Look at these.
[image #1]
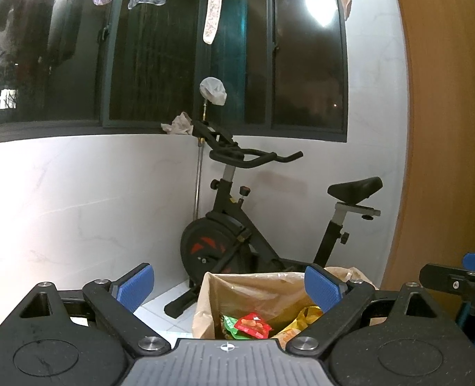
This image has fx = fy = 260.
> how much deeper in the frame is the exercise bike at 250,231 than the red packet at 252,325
0.85 m
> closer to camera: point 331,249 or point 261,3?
point 331,249
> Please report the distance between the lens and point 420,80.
0.53 m
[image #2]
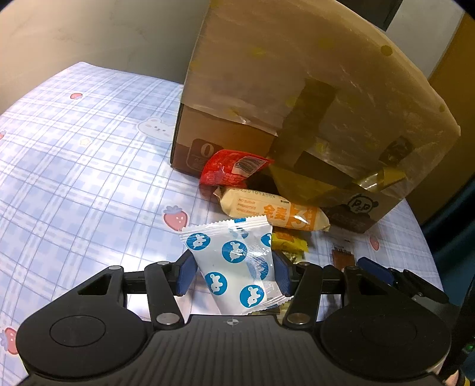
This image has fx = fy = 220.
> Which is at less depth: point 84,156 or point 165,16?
point 84,156
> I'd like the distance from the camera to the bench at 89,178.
0.21 m
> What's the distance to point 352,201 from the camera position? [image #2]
0.26 m
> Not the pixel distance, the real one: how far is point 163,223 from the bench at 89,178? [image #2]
0.11 m
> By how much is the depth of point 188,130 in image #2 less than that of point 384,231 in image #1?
0.91 m
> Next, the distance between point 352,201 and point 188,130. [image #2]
0.22 m
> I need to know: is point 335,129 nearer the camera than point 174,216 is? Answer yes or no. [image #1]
yes
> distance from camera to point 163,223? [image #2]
0.21 m
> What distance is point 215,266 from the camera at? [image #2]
0.13 m
